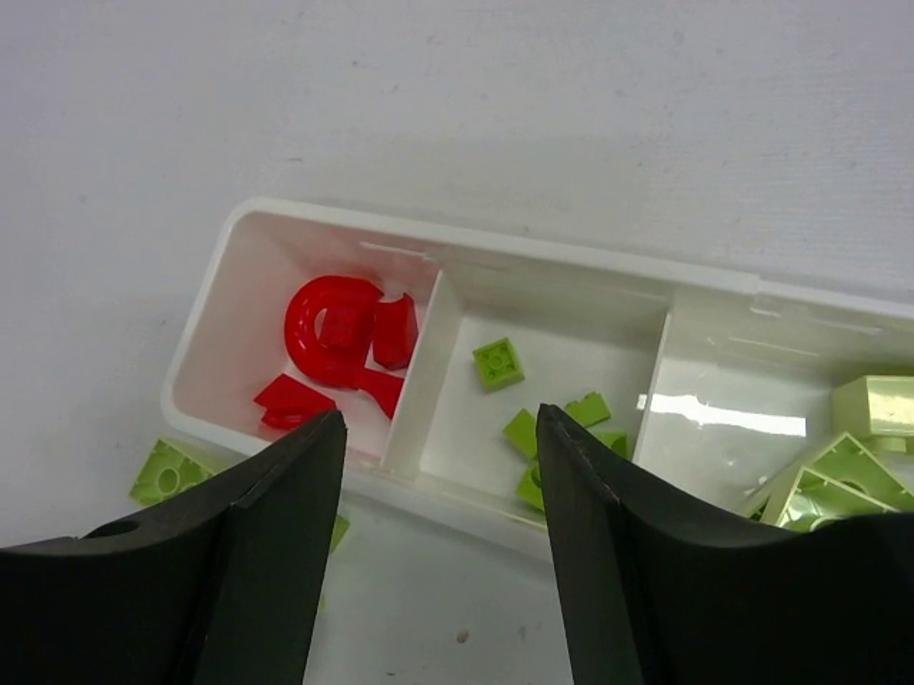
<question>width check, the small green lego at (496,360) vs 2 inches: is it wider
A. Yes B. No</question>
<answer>B</answer>
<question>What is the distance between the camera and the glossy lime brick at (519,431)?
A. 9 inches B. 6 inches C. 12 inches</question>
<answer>A</answer>
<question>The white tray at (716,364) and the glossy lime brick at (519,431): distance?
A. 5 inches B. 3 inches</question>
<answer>B</answer>
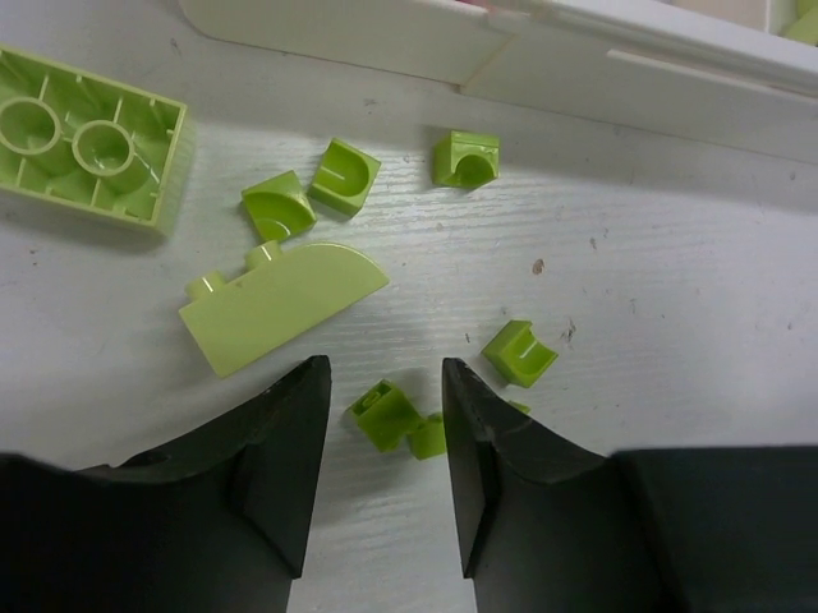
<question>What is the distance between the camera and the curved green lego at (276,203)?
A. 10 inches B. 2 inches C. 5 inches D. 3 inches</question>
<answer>C</answer>
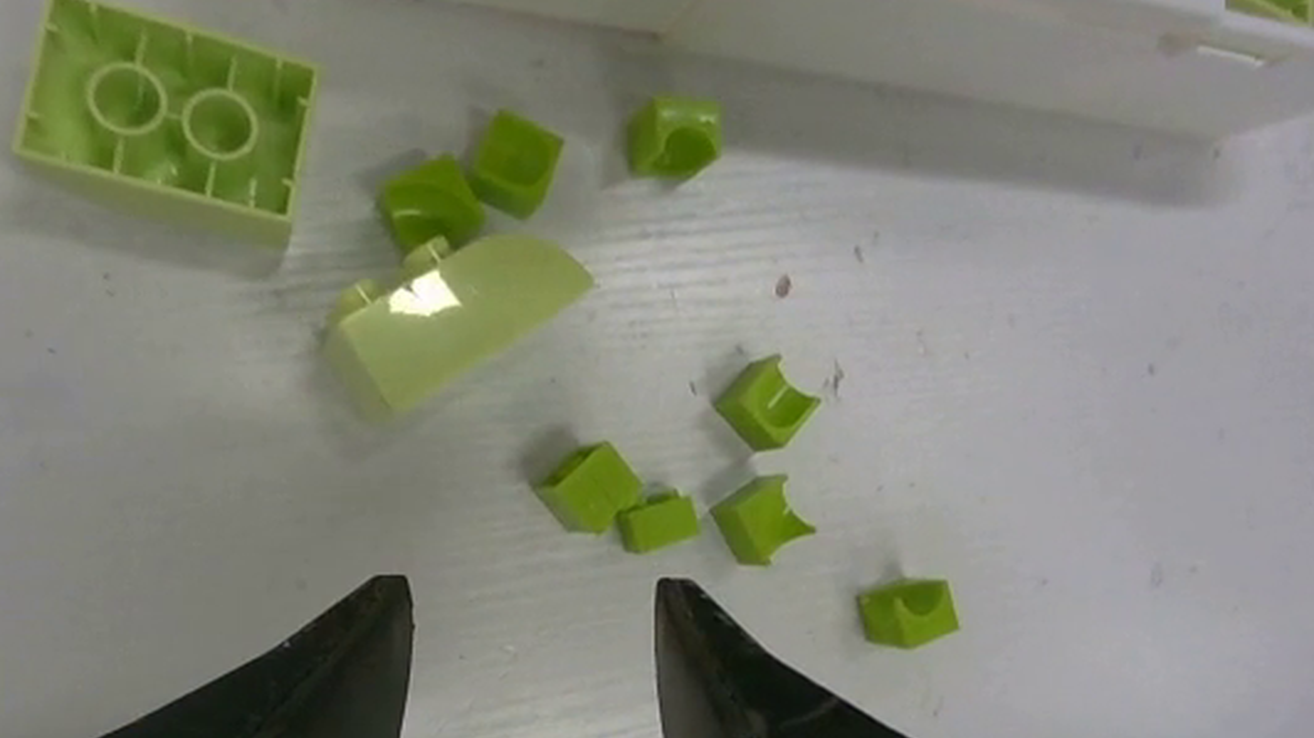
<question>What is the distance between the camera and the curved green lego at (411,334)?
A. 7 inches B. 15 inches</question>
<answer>A</answer>
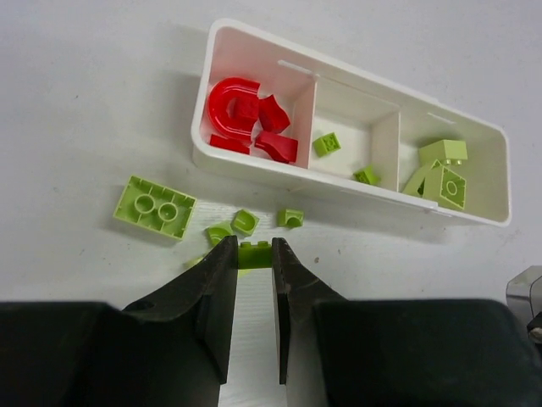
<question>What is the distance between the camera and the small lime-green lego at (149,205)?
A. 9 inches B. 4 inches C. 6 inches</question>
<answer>A</answer>
